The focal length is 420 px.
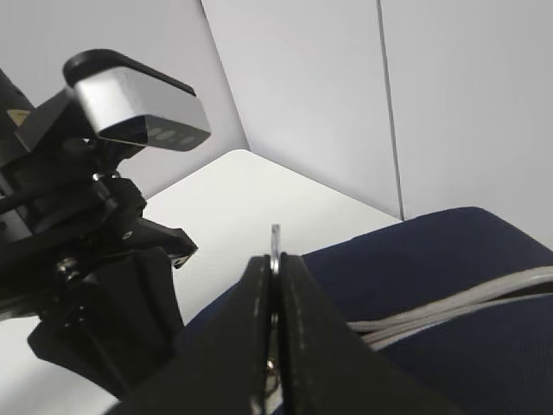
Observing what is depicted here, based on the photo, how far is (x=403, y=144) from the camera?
49.1cm

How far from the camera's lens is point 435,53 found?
1.295 feet

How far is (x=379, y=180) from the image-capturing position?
0.563 m

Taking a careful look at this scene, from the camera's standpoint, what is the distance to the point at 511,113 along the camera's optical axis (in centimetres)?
36.2

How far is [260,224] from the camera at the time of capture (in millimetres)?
644

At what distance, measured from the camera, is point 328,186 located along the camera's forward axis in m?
0.686

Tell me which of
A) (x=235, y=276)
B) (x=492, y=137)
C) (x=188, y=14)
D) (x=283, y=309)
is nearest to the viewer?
(x=283, y=309)

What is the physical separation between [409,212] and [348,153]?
0.116 m

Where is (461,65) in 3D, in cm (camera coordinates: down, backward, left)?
(-11.1, -37.8, -16.2)

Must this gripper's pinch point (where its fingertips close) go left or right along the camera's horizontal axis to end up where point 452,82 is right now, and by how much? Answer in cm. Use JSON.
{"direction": "right", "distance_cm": 16.2}

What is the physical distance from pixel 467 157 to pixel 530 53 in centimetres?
12.3

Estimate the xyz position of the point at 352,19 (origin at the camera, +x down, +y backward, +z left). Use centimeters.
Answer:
(-18.4, -45.8, -8.0)

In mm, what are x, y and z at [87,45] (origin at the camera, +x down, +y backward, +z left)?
(-225, -663, 296)

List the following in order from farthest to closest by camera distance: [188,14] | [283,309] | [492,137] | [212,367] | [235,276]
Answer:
[188,14] → [235,276] → [492,137] → [283,309] → [212,367]

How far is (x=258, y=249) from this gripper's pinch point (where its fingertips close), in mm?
481

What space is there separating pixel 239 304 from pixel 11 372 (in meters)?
0.579

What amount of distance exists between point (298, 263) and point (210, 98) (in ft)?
2.470

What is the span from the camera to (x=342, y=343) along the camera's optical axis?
0.244ft

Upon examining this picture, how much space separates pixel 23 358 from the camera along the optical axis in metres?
0.542

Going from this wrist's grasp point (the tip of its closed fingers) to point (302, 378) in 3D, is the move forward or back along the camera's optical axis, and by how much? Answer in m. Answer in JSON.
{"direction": "back", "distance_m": 0.058}

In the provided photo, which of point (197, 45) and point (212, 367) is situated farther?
point (197, 45)

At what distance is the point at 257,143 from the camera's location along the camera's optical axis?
85.2 cm

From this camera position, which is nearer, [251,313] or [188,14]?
[251,313]

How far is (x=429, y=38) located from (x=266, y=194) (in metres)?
0.383

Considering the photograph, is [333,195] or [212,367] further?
[333,195]

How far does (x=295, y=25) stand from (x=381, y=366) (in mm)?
539

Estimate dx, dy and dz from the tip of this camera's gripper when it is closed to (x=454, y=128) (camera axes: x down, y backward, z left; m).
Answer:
(-0.087, -0.298, -0.174)
